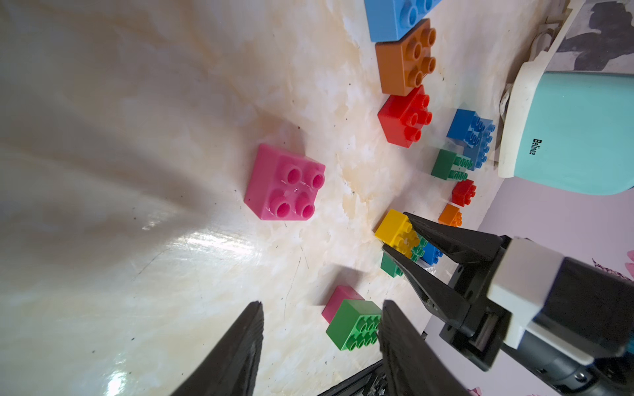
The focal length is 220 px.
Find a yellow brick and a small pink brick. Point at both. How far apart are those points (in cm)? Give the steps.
Yellow brick: pixel (395, 231), depth ≈ 21.5 cm
Small pink brick: pixel (287, 176), depth ≈ 9.8 cm
Gap across the image ≈ 9.8 cm
Depth gap = 21.5 − 9.8 = 11.7 cm
Total distance = √(gap across the image² + depth gap²) = √(9.8² + 11.7²) = 15.3 cm
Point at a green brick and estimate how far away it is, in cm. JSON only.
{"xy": [452, 164], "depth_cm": 25.5}
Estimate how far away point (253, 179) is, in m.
0.11
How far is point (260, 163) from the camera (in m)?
0.11
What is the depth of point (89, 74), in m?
0.07
